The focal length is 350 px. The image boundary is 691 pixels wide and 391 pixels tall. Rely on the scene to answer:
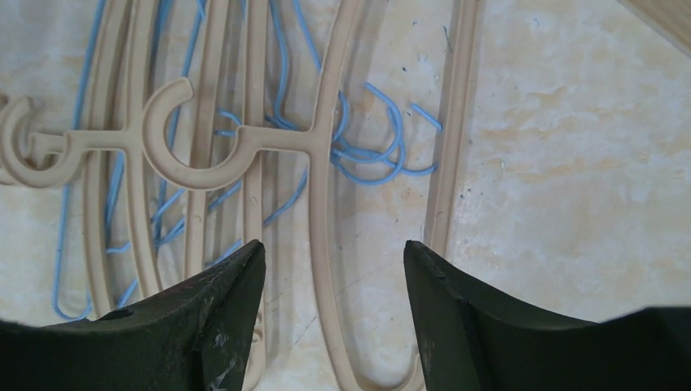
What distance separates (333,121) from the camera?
28.0cm

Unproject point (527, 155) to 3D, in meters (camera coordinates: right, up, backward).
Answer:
(0.141, 0.033, -0.271)

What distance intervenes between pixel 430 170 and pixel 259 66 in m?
0.151

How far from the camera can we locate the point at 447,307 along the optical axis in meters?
0.091

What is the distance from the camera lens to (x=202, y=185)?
248mm

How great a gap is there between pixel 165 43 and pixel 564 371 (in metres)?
0.332

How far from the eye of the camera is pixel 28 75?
29.7cm

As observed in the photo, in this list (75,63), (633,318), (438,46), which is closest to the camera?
(633,318)

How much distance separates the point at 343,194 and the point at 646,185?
0.764 ft

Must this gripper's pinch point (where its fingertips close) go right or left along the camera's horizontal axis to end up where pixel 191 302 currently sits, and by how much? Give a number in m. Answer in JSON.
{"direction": "left", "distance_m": 0.032}

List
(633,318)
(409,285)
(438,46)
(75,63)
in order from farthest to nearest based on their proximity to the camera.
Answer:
(75,63) > (438,46) > (409,285) > (633,318)

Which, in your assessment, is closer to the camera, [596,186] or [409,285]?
[409,285]

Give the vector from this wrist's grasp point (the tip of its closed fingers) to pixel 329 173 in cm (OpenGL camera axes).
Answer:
(-0.9, 4.0, -13.5)

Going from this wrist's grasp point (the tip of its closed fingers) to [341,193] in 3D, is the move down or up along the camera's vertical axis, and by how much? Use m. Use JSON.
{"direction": "up", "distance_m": 0.024}

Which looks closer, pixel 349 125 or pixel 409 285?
pixel 409 285

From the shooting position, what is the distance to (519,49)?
264mm

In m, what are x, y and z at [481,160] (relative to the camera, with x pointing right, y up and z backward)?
(0.106, 0.029, -0.274)

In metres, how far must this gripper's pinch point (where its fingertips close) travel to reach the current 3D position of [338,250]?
0.142

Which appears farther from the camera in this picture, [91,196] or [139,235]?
[91,196]

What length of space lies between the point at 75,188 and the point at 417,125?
0.297 metres

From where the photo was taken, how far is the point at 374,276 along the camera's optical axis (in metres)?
0.289

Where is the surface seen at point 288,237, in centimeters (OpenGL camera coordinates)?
(-4.8, -3.3, -29.2)

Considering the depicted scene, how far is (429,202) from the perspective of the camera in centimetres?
28.0

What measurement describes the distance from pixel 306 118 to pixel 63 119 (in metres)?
0.211

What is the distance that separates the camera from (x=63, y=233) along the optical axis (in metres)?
0.308

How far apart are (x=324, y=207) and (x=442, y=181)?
95 mm

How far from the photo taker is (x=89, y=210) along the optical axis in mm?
299
